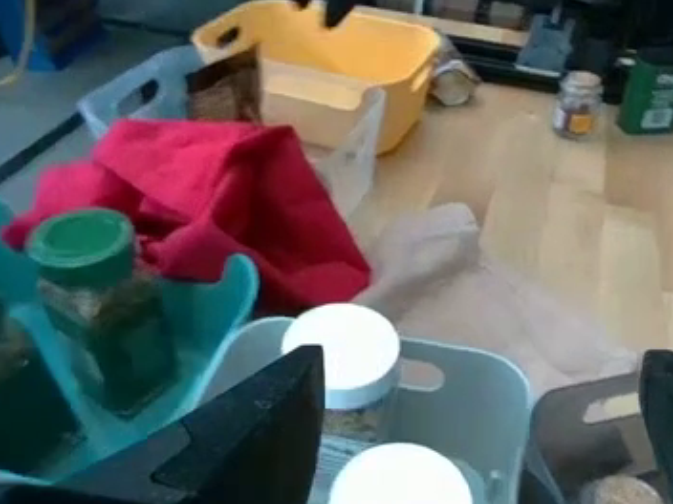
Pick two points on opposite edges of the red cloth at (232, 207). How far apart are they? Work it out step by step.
True size ≈ 19.3 cm
Edge pixels: (63, 165), (350, 237)
Size in pixels = √((350 − 63)² + (237 − 165)²) = 296 px
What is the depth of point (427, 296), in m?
0.427
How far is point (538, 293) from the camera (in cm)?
45.4
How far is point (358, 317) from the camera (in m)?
0.256
